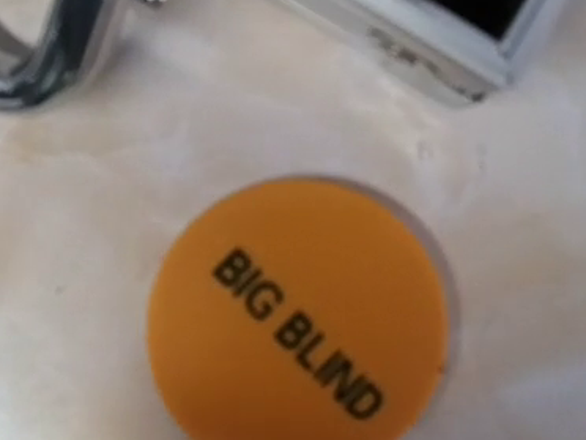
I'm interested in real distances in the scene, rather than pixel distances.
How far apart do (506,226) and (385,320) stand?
26 mm

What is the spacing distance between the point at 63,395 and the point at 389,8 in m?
0.082

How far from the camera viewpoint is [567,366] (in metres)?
0.135

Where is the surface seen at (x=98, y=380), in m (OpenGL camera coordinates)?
(-0.032, -0.027, -0.131)

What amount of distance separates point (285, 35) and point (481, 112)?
0.116ft

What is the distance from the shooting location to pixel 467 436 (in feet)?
0.441

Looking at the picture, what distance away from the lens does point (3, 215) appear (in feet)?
0.426

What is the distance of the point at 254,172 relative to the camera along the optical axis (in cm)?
13.1

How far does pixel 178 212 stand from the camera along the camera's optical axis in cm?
13.1

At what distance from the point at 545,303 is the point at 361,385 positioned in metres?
0.035

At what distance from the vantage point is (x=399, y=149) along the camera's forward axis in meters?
0.132

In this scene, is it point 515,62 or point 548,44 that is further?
point 548,44

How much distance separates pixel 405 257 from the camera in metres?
0.129

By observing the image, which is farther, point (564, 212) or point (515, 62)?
point (564, 212)

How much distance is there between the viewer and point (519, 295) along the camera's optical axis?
134mm

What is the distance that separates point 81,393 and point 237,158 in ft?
0.155

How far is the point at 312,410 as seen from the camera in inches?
5.06

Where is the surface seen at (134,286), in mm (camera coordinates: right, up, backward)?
(-26, -11, -131)

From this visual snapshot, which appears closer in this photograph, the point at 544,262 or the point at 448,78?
the point at 448,78

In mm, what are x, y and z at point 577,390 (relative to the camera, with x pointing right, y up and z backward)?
(49, -30, -135)

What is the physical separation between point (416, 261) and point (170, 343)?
4.2 centimetres
